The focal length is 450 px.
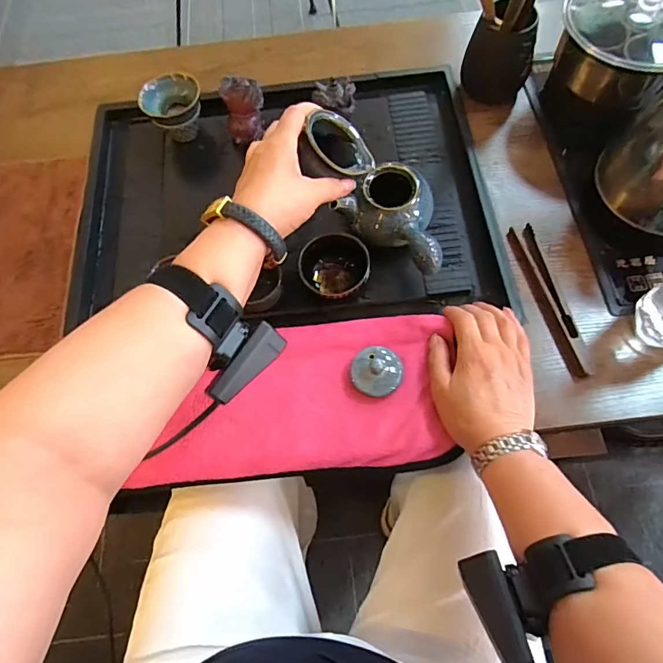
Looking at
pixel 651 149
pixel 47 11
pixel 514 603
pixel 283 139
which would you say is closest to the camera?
pixel 514 603

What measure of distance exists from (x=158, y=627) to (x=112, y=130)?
1.988 feet

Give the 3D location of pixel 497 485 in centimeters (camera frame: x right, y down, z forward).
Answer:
(13.2, 12.2, 35.6)

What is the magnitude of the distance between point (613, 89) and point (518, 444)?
1.468 ft

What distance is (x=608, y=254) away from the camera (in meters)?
0.56

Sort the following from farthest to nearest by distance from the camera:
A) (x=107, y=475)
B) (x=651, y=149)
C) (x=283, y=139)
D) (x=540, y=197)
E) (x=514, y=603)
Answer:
(x=540, y=197) > (x=651, y=149) > (x=283, y=139) > (x=514, y=603) > (x=107, y=475)

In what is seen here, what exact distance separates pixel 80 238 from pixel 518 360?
1.644 feet

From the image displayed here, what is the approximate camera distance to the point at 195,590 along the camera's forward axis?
44.0 centimetres

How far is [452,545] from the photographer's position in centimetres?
43.1

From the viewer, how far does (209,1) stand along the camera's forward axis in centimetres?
156.5

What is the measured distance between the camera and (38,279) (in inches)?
20.12

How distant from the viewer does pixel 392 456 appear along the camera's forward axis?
0.41m

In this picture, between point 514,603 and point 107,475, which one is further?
point 514,603

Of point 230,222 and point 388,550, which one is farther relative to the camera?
point 388,550

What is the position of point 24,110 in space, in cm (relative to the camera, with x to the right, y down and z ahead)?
(-43.2, -31.0, 63.0)

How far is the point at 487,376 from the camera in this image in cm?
39.0

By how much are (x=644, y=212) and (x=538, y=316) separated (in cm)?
17.3

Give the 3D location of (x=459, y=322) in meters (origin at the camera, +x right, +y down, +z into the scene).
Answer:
(0.121, -0.008, 0.425)

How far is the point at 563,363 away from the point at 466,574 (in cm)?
22.5

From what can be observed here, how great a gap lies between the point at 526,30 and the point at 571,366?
0.38 meters

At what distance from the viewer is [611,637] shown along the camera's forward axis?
251 mm

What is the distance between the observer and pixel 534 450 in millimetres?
373
